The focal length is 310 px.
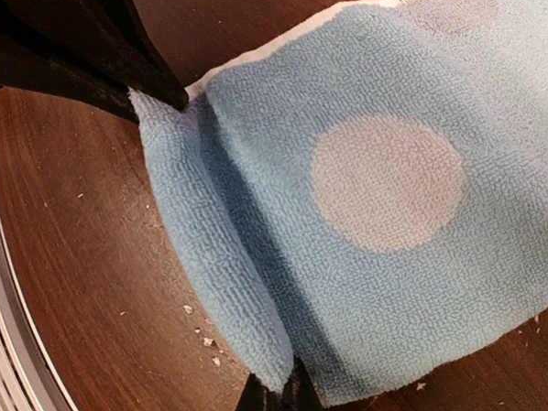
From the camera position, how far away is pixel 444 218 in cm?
8.1

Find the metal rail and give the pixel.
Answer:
[5, 353]

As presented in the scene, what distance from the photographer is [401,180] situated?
8.6cm

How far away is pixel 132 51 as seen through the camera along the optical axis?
82 millimetres

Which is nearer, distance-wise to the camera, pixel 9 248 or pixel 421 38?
pixel 421 38

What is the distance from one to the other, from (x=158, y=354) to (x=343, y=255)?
86mm

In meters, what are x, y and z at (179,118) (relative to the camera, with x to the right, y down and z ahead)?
(-0.032, -0.029, 0.098)

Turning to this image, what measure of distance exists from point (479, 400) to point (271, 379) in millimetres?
78

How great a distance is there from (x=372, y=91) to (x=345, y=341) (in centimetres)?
7.8

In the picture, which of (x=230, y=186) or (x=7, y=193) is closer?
(x=230, y=186)

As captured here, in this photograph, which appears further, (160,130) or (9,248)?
(9,248)

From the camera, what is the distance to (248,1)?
0.13 m

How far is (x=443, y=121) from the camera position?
8.4 cm

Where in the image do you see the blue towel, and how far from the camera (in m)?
[362, 199], 0.089 m

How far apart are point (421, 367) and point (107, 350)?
0.428 feet

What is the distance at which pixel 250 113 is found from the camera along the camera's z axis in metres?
0.10

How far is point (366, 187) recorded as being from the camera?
8.9cm

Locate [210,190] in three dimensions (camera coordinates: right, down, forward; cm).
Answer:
(-1.9, -0.4, 9.1)

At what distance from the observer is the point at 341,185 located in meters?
0.09
